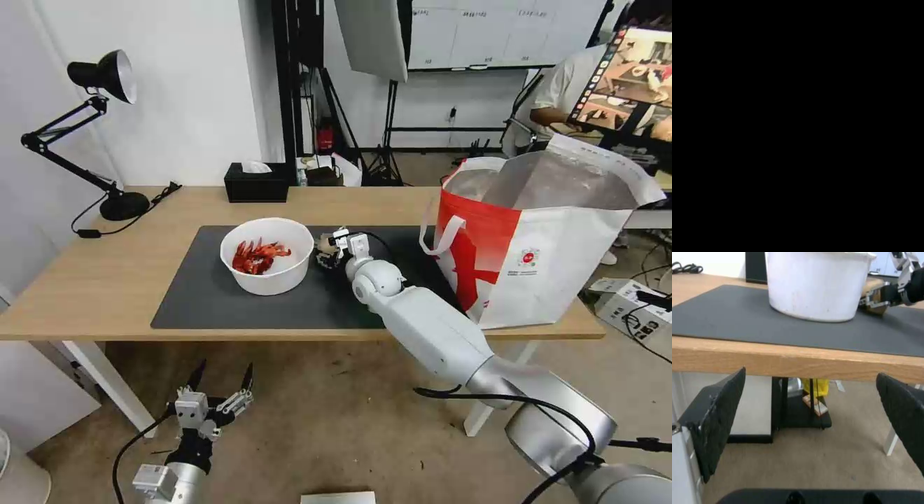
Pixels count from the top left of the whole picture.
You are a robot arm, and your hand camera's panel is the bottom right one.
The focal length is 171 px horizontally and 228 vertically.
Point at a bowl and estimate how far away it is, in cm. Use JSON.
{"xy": [818, 284], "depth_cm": 28.7}
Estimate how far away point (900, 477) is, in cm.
105.3
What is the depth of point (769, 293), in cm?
34.7
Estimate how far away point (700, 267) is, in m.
0.72
